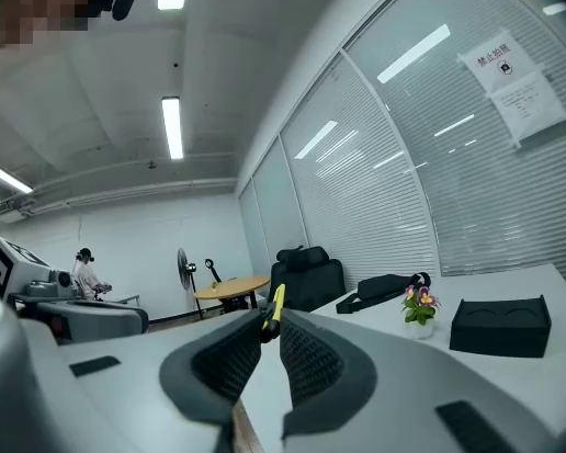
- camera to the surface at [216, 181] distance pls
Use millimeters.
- 3149 mm
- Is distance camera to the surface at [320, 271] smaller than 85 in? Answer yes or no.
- yes
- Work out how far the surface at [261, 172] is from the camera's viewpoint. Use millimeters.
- 2368 mm
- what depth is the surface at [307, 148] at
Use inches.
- 56.7 in
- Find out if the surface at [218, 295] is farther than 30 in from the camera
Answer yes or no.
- yes
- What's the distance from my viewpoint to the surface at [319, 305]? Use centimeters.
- 115.3 cm
